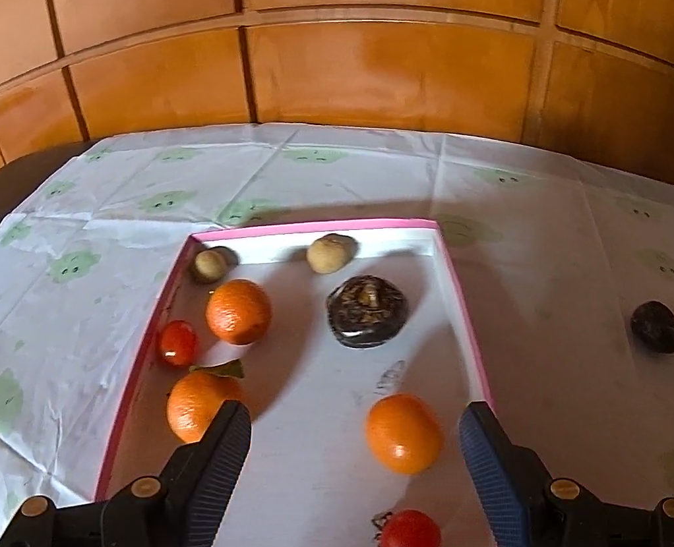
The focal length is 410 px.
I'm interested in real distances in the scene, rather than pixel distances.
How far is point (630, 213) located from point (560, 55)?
0.207m

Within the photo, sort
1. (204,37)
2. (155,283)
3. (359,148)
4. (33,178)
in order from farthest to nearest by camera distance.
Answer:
1. (33,178)
2. (204,37)
3. (359,148)
4. (155,283)

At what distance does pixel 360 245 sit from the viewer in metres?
0.296

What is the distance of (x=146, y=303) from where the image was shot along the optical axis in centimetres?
28.6

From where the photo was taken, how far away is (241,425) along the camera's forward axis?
106 millimetres

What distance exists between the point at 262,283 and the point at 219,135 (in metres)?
0.315

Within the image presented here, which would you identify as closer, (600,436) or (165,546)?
(165,546)

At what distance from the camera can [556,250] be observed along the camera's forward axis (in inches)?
12.03

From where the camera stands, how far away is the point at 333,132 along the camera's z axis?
1.599ft

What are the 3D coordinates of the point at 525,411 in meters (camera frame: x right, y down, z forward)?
(0.106, 0.077, 0.201)

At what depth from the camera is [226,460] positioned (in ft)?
0.297

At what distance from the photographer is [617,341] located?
0.232m

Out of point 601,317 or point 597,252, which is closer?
point 601,317

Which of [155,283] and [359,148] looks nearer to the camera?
[155,283]

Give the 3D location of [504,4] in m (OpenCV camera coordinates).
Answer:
(0.188, -0.315, 0.363)

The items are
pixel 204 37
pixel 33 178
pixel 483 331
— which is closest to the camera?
pixel 483 331

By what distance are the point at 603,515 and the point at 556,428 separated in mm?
156

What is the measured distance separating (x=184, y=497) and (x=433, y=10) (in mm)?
504

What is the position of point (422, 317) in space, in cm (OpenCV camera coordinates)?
(5.5, 2.8, 25.4)

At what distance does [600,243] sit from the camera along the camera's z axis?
31.3 cm

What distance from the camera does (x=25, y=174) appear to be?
550 mm

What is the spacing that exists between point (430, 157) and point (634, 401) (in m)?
0.319

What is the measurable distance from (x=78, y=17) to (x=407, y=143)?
591 mm
